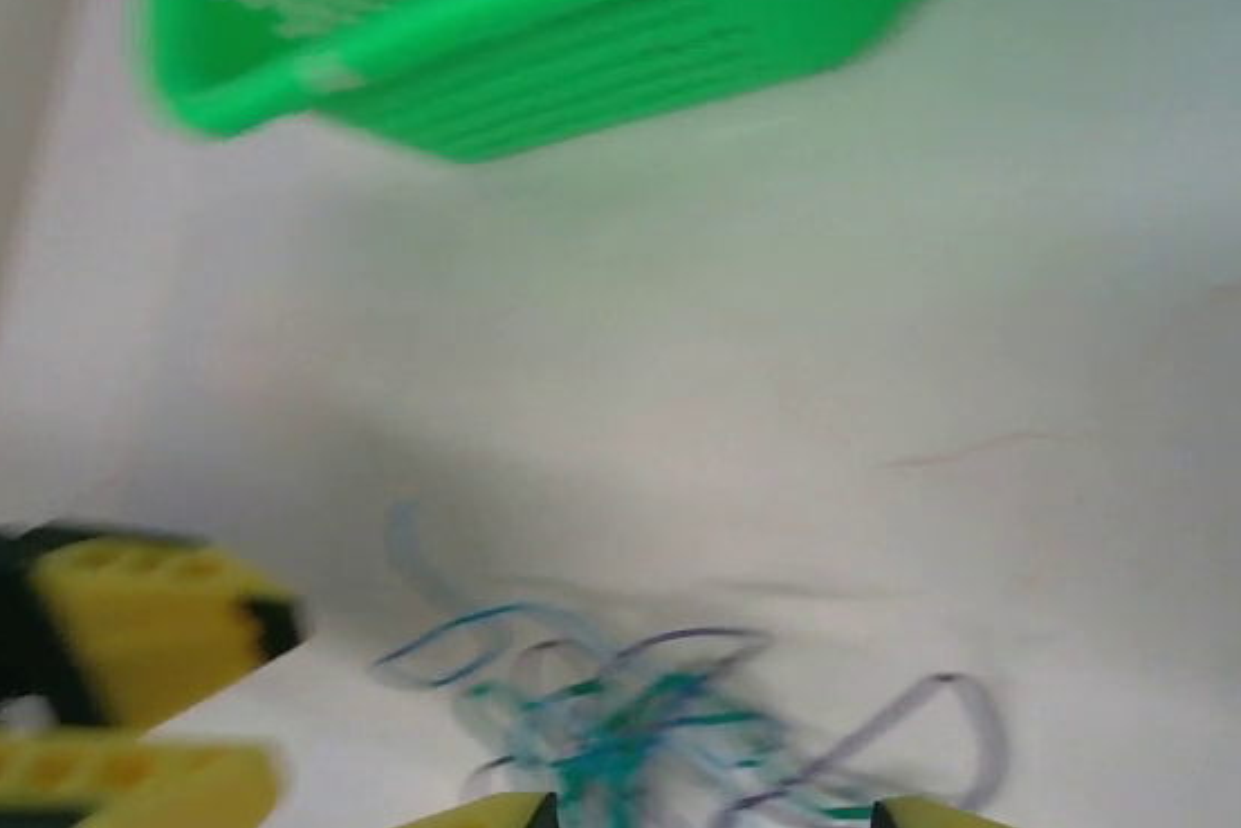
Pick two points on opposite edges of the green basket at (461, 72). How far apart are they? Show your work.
Real span ≈ 19.9 cm
Edge pixels: (153, 72), (811, 72)
Apparent span = 811 - 153 = 658 px
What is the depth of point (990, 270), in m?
0.218
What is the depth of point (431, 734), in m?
0.298
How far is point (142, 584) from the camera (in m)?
0.225
